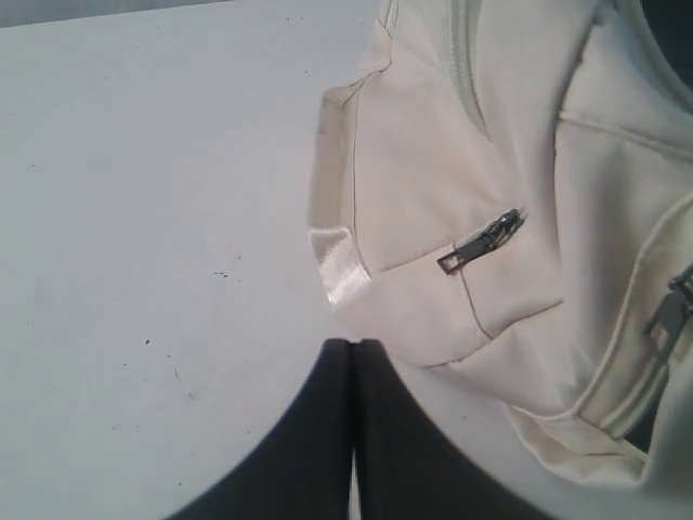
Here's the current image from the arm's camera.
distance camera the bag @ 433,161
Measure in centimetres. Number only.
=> 27.9
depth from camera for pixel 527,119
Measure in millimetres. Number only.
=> 158
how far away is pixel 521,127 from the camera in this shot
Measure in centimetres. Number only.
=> 16.2
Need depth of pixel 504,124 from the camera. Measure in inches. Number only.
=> 6.7
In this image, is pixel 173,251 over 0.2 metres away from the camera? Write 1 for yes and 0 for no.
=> 1
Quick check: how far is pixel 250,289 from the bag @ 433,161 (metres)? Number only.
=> 0.128
